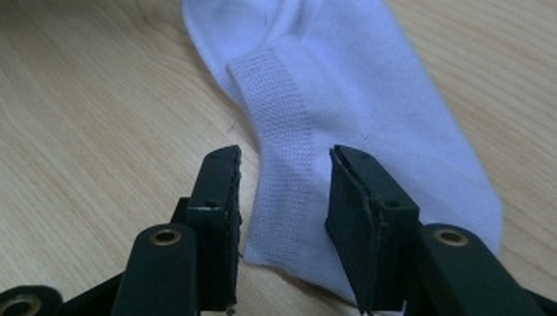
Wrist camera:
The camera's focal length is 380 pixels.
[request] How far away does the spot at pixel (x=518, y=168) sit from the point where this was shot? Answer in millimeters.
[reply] About 129 mm.
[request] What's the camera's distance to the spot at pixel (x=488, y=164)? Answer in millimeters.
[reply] About 129 mm.
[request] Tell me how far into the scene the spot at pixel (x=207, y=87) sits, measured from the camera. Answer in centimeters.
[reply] About 14.1 cm.
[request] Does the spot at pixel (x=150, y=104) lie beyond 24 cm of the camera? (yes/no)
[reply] No.
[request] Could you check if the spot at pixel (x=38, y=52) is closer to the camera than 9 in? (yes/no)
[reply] Yes.
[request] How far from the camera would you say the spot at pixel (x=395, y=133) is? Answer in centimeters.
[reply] About 11.8 cm.
